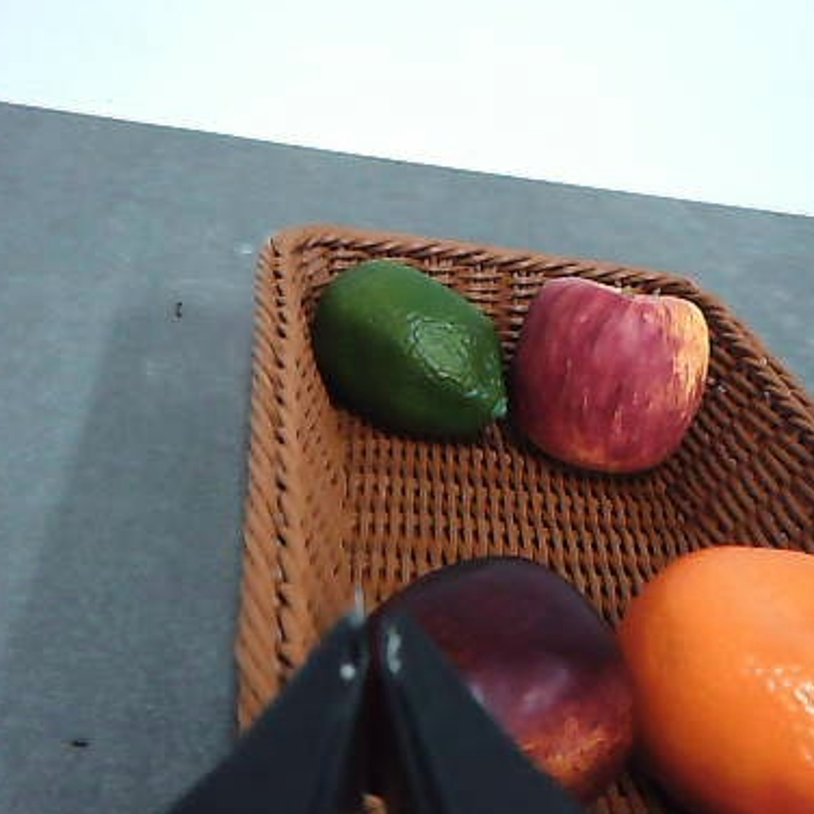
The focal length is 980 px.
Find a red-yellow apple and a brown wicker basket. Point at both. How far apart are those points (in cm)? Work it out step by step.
Red-yellow apple: at (607, 360), depth ≈ 34.1 cm
Brown wicker basket: at (362, 505), depth ≈ 33.7 cm
Difference across the image ≈ 9.9 cm
Depth difference = 34.1 - 33.7 = 0.4 cm
Distance = √(difference across the image² + depth difference²) = √(9.9² + 0.4²) = 9.9 cm
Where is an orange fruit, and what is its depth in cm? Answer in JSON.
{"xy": [791, 691], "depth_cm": 21.6}
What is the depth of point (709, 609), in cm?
23.5
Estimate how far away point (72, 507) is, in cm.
32.7
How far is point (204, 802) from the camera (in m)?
0.082
